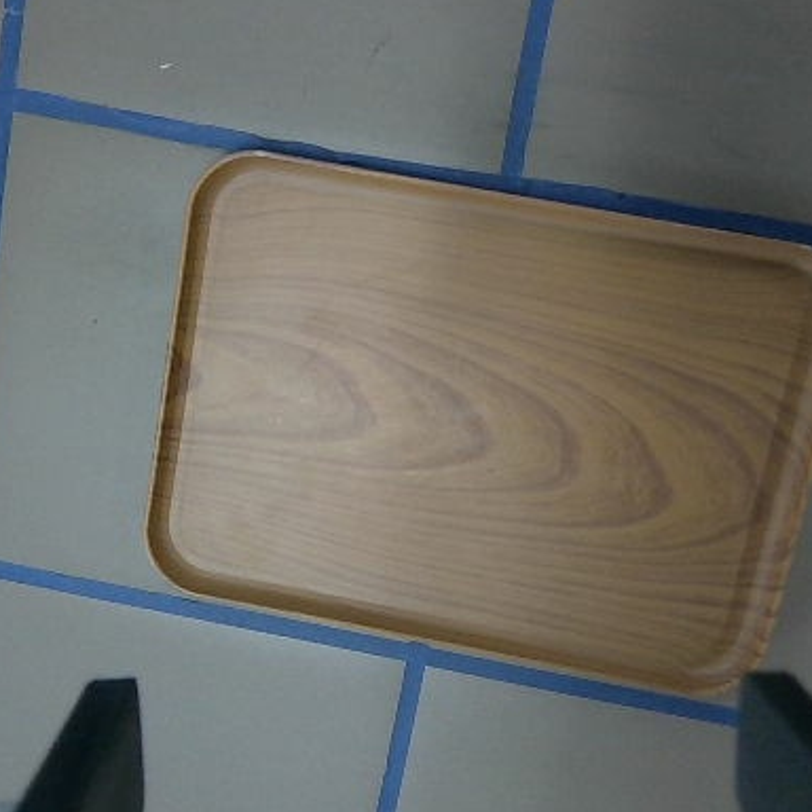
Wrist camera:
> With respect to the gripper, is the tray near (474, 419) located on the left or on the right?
right
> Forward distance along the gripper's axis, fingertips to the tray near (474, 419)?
approximately 311 mm
